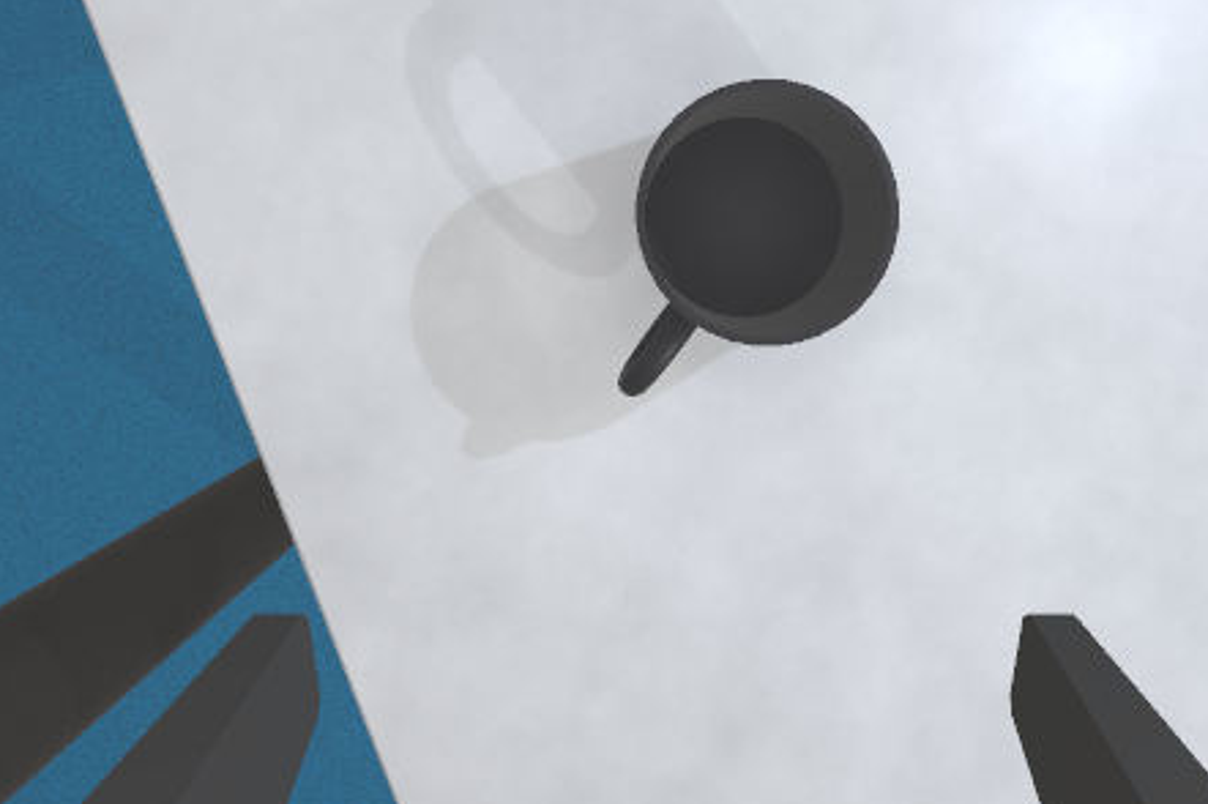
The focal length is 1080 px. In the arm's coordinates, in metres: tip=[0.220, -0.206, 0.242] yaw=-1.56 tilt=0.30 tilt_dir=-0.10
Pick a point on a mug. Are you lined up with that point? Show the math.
Mug: at (761, 220)
Going straight down, the gripper lands at: (651, 364)
Error right in the picture ≈ 0.043 m
Error up in the picture ≈ 0.059 m
Picture right, in the arm's axes = (cos(yaw), sin(yaw)) = (cos(-1.56), sin(-1.56)) = (0.011, -1.000)
Picture up, in the arm's axes = (-sin(yaw), cos(yaw)) = (1.000, 0.011)
Move = error right * picture right + error up * picture up = 0.043 * (0.011, -1.000) + 0.059 * (1.000, 0.011) = (0.059, -0.042) m
Target = tip + move = (0.220, -0.206) + (0.059, -0.042) = (0.279, -0.248) m
Length of the move = sqrt(0.059^2 + (-0.042)^2) = 0.072 m
Lined up (within 0.02 m)? 0.072 >= 0.02, so no
